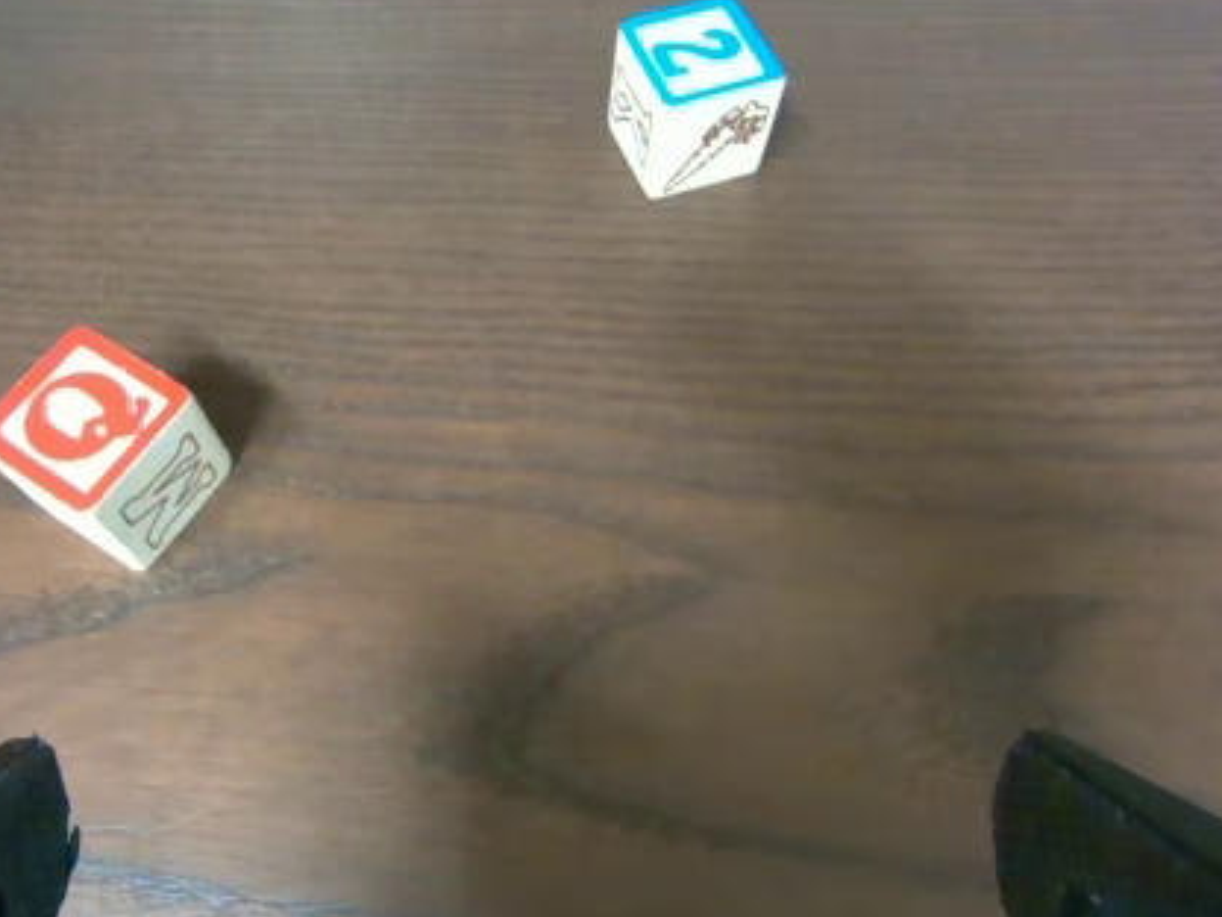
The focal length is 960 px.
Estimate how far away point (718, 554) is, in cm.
19.3
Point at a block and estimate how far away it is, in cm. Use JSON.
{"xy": [697, 77], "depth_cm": 20.8}
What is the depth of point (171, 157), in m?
0.238
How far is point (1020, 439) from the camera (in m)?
0.204
